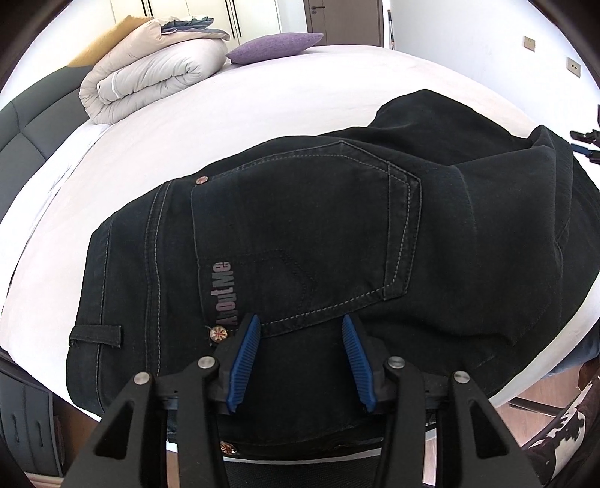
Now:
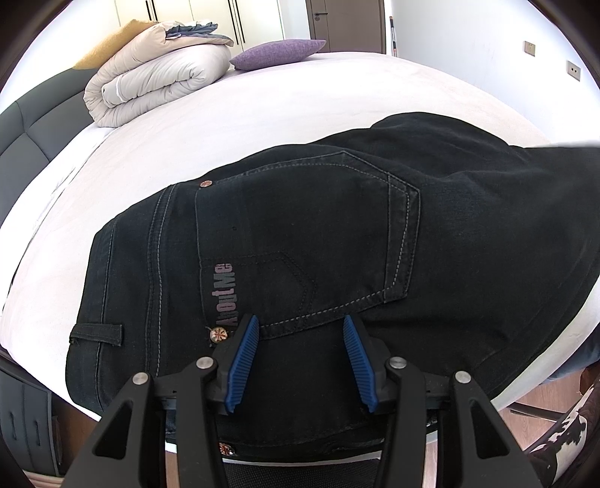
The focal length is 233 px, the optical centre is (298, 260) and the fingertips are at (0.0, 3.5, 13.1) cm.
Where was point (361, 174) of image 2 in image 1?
[360, 164]
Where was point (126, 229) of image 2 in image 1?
[122, 229]
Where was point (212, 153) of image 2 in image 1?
[208, 149]
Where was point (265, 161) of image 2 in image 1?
[261, 154]
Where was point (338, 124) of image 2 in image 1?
[335, 118]
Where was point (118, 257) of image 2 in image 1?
[115, 257]
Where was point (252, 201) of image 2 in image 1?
[249, 198]
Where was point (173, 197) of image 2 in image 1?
[169, 195]
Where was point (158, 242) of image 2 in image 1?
[155, 241]
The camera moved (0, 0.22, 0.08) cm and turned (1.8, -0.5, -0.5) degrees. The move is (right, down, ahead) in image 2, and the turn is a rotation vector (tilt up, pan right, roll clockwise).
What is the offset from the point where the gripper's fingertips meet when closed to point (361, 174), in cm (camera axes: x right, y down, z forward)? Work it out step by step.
Match in image 1: (360, 164)
Lens distortion: small
Corrected for the turn = (360, 164) rotated by (-1.8, 0.5, 0.5) degrees = (362, 173)
Parallax in x = 362 − 361 = 1 px, too small to triangulate
Depth ≈ 13.8 cm
Right of the camera ≈ 4.1 cm
Down from the camera ≈ -5.5 cm
Offset = (right, down, depth) − fingertips = (4.1, -5.5, 13.8) − (0.0, 3.5, 13.1) = (4.1, -9.0, 0.7) cm
Would the fingertips close on that exact spot? no
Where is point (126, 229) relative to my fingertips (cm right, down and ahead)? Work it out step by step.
Match in image 1: (122, 229)
Lens distortion: too large to triangulate
Depth ≈ 14.4 cm
Right of the camera ≈ -13.4 cm
Down from the camera ≈ -2.4 cm
Offset = (right, down, depth) − fingertips = (-13.4, -2.4, 14.4) − (0.0, 3.5, 13.1) = (-13.4, -5.9, 1.3) cm
Would the fingertips close on that exact spot? no
